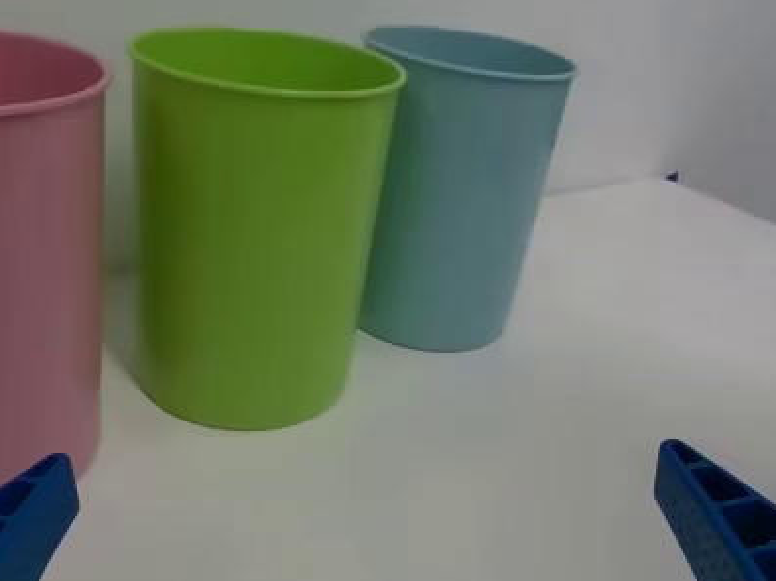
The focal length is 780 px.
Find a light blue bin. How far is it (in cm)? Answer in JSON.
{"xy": [473, 140], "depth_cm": 52.0}
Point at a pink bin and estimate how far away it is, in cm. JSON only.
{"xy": [2, 166], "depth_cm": 31.3}
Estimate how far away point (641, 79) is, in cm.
88.9
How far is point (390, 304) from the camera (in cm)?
58.7
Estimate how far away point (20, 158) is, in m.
0.32
